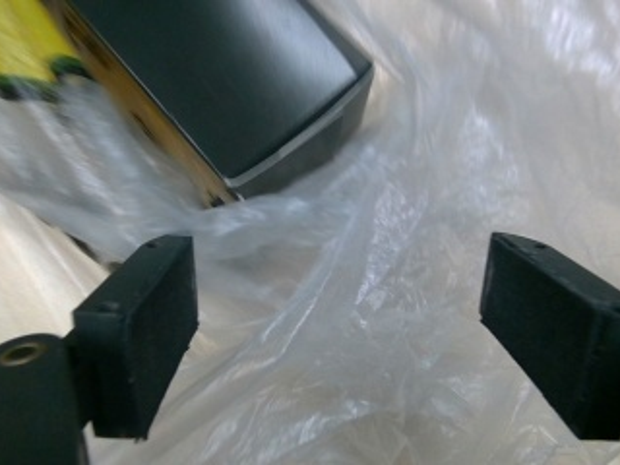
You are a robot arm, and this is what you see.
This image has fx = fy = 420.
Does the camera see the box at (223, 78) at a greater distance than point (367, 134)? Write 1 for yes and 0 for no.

0

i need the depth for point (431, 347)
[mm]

147mm.

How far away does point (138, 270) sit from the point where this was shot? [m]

0.077m.

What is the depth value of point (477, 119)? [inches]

6.4in.

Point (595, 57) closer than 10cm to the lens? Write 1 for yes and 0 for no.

0

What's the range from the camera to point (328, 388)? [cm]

14.3cm.

